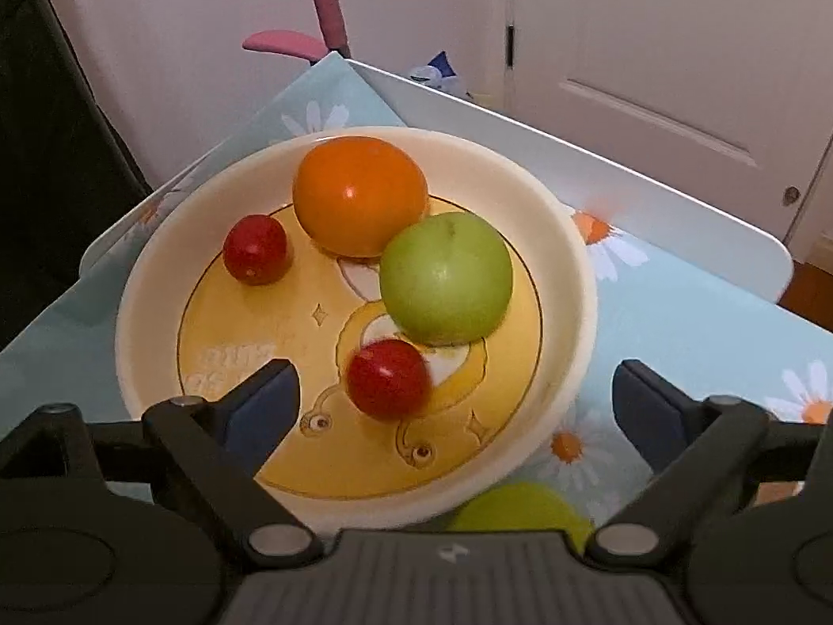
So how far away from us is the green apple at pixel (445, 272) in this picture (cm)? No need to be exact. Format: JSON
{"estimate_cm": 21}
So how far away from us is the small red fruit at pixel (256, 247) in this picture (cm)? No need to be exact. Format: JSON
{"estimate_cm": 25}
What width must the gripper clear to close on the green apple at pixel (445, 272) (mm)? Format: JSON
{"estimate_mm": 50}
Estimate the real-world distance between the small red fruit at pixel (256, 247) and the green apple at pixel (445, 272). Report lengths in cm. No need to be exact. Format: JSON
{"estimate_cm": 9}
